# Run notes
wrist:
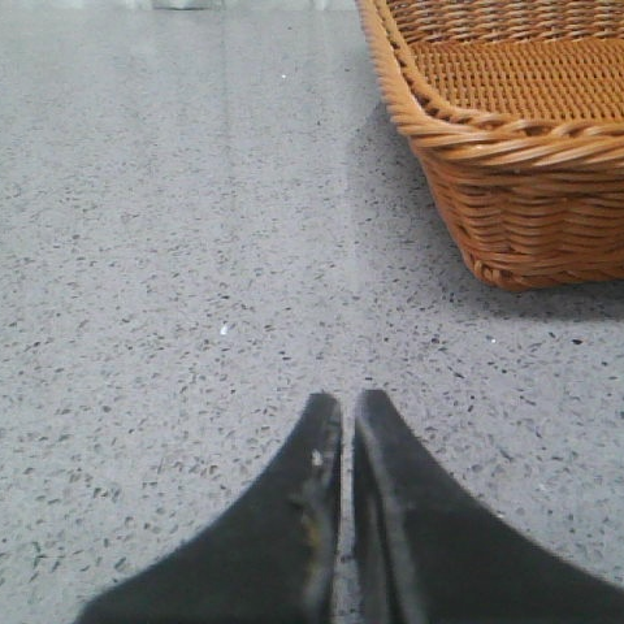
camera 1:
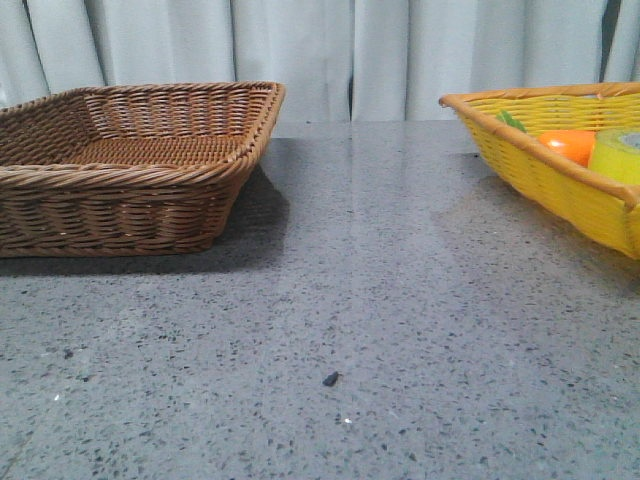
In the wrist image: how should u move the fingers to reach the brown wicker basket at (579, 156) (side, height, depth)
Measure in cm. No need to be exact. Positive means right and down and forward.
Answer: +6, -4, +7
